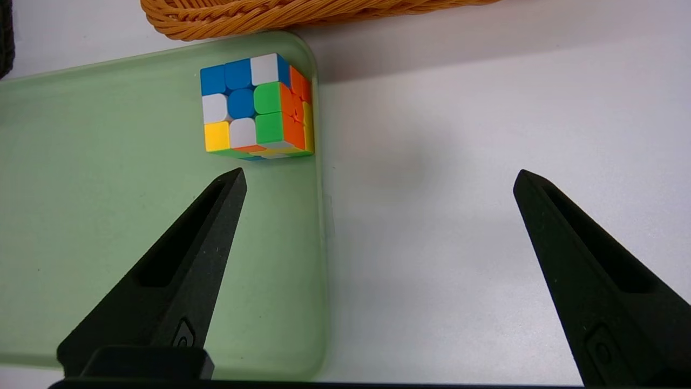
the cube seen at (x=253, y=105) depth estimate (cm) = 21.8
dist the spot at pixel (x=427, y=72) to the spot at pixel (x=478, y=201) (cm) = 10.1
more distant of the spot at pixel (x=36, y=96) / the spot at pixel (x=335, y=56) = spot at pixel (x=36, y=96)
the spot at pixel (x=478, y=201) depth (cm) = 24.4
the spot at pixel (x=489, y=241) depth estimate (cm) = 24.1
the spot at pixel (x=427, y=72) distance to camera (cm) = 25.8
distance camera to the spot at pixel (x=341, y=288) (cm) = 26.2
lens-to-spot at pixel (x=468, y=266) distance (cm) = 24.3
